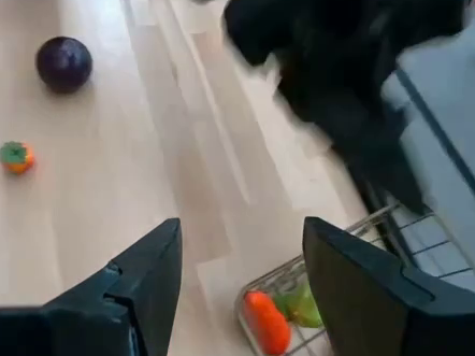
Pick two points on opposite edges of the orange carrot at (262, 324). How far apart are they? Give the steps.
Physical size ≈ 2.9 cm
Edges: (253, 330), (281, 314)
Size in pixels = √((281 − 253)² + (330 − 314)²) = 32 px
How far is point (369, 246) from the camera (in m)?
0.082
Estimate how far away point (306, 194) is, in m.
0.457
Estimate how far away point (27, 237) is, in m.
0.376
